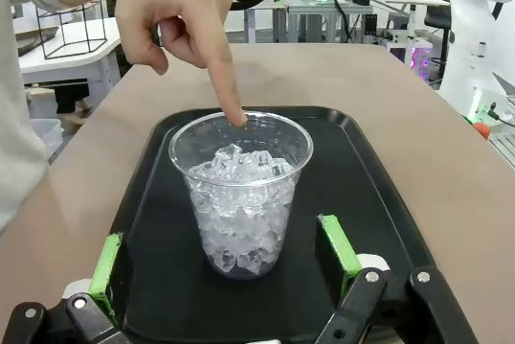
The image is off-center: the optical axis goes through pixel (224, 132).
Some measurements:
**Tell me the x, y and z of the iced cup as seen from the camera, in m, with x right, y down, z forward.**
(0.011, 0.026, 0.239)

